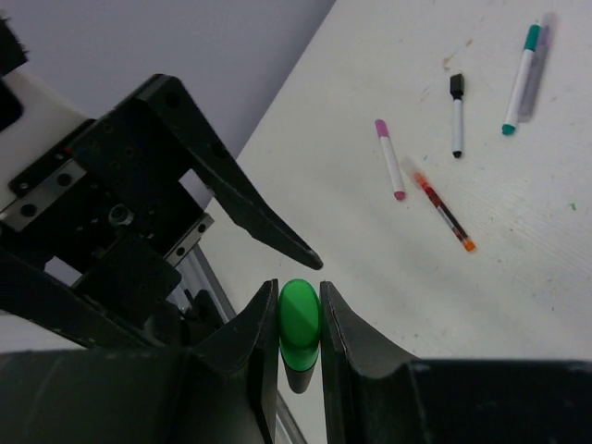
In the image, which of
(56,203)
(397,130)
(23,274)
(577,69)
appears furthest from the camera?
(397,130)

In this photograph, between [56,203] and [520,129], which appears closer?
[56,203]

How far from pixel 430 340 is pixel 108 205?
0.319m

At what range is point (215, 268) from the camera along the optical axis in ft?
2.153

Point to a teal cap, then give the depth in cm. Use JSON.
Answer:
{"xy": [532, 38], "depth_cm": 37.4}

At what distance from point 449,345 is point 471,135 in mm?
227

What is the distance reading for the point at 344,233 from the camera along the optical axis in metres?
0.481

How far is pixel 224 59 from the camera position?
2.087 feet

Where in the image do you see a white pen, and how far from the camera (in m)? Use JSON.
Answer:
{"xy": [458, 117], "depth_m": 0.412}

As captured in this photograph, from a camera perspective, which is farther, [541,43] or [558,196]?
[541,43]

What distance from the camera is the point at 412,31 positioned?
50.2 centimetres

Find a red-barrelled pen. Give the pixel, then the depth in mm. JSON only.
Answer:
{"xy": [442, 211], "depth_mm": 391}

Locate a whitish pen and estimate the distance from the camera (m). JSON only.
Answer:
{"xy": [389, 158], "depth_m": 0.454}

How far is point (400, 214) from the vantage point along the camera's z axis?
43.3cm

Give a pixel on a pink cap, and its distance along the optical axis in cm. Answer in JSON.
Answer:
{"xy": [380, 125], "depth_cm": 48.4}

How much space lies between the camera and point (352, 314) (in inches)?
4.03

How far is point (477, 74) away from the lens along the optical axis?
41.7cm

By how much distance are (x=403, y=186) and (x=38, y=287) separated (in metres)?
0.378

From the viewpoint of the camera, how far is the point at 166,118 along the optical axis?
0.573 ft

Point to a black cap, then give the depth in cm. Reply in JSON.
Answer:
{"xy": [456, 85], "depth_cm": 41.8}

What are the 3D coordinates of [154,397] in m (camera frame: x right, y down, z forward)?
(-0.013, 0.015, 0.031)

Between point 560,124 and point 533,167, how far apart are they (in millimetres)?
47

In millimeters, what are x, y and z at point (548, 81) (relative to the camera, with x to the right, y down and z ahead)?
(246, -147, 361)
